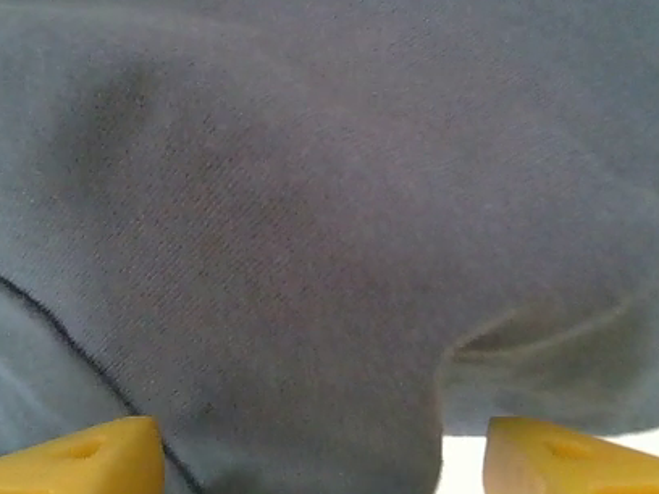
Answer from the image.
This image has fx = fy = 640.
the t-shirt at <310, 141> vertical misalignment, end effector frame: up 0.03 metres
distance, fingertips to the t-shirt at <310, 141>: 0.05 metres
